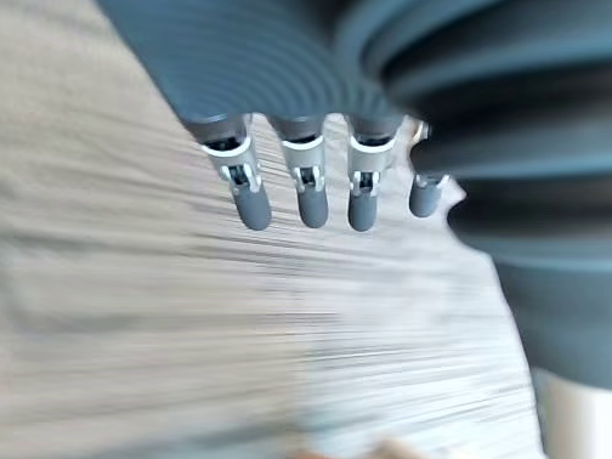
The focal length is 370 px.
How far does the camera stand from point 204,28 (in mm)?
72

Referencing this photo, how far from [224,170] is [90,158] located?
19.63 inches

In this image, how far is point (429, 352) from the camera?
32.79 inches

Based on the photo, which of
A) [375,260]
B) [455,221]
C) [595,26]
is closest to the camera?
[595,26]

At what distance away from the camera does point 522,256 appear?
0.064 meters

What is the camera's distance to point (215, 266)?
617 mm

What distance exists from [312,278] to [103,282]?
1.120 ft

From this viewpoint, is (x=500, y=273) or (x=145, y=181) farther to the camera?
(x=145, y=181)

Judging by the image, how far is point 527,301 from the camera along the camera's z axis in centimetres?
7.6

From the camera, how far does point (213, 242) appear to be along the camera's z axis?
616 millimetres

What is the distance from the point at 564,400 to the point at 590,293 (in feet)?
0.168

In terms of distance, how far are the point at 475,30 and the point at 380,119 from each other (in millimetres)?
45

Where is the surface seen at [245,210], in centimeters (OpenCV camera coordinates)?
(-2.6, -0.8, 16.3)

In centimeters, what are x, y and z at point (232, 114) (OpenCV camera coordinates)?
(-1.8, -2.9, 9.7)

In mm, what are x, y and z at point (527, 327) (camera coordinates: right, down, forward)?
(53, 23, 83)

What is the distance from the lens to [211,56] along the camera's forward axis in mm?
79

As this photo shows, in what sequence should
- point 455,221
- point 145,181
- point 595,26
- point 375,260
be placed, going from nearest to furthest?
point 595,26
point 455,221
point 145,181
point 375,260

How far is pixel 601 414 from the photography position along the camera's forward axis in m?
0.090

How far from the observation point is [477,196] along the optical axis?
71 millimetres

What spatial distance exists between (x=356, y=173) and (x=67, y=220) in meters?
0.509

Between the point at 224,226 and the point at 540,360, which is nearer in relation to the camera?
the point at 540,360

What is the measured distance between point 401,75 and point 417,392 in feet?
2.898

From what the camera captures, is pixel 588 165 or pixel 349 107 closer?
pixel 588 165
